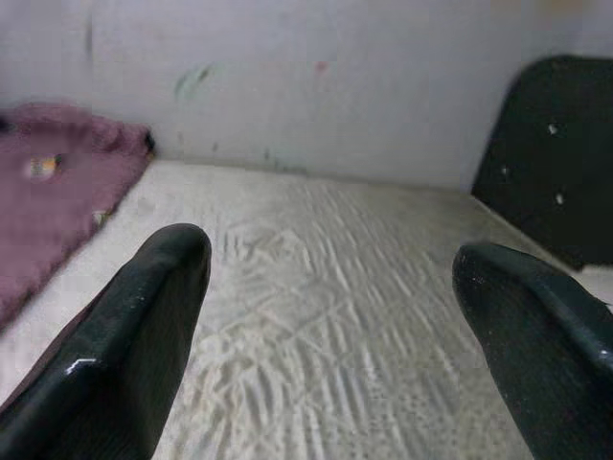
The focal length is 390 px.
how much deeper in the frame is the spot at <108, 220> than the spot at <327, 325>
Give it in cm.
21.2cm.
how much deeper in the frame is the spot at <314, 284> than the spot at <210, 332>
Give it in cm.
17.3cm.
how much deeper in the frame is the spot at <69, 129> than the spot at <238, 234>
Give it in cm.
23.6cm.
Q: distance between the spot at <238, 234> and the spot at <314, 284> (cm)?
They're about 25.7cm apart.
